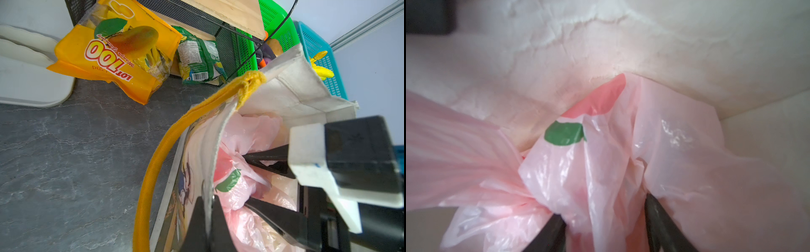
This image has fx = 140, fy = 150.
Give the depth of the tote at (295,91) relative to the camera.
0.158 metres.

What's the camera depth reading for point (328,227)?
0.120 metres.

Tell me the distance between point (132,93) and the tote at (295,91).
0.220 metres.

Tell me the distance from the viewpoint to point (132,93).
0.218 metres.

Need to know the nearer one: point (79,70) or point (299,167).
Point (299,167).

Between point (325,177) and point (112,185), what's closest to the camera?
Point (325,177).

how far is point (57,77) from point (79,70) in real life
0.079 metres.

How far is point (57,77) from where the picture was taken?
0.229 metres.

